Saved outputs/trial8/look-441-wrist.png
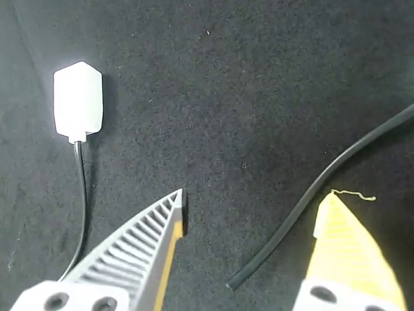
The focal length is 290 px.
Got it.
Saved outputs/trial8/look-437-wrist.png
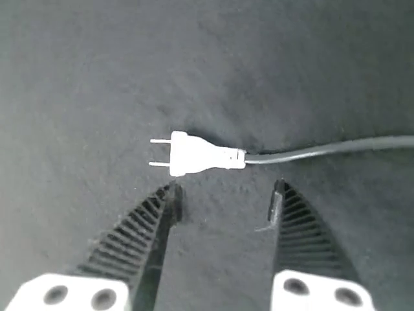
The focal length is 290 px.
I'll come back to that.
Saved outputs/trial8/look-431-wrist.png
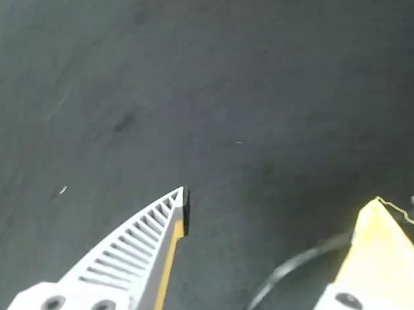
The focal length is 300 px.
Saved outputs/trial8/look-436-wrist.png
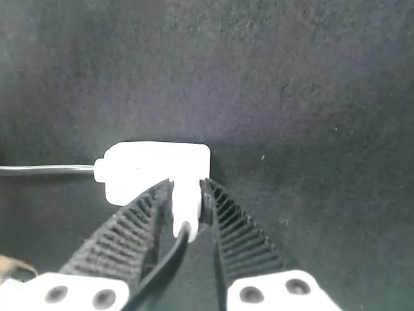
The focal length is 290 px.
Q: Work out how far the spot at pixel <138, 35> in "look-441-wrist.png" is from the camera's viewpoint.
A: 11.0 in
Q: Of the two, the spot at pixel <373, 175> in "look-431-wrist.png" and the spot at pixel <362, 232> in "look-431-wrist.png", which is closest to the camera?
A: the spot at pixel <362, 232> in "look-431-wrist.png"
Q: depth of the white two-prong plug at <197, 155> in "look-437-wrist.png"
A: 6.2 in
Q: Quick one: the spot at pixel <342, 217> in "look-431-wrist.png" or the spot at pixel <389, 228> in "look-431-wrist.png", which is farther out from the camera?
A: the spot at pixel <342, 217> in "look-431-wrist.png"
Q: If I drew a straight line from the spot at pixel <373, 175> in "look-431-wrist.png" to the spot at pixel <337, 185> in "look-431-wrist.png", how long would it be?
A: 0.8 in
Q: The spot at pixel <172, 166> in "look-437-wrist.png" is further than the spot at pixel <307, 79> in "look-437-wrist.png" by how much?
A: 1.4 in
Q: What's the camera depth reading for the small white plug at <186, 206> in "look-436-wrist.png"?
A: 4.7 in
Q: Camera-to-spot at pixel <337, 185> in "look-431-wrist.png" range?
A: 6.7 in
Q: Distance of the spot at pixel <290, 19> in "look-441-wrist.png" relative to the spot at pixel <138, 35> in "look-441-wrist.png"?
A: 5.7 in
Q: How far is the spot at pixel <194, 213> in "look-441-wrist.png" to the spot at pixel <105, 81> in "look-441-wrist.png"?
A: 6.6 in
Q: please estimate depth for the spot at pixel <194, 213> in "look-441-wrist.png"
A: 8.1 in
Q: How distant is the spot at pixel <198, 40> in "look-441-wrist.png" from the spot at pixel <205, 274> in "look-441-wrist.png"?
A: 7.1 in
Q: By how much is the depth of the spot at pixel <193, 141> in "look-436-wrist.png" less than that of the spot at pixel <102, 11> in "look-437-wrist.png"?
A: 1.4 in
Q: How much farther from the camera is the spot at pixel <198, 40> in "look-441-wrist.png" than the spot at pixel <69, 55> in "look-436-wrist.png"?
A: 4.1 in
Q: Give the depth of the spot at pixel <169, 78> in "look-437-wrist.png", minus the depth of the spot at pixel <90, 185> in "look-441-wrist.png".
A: -3.9 in
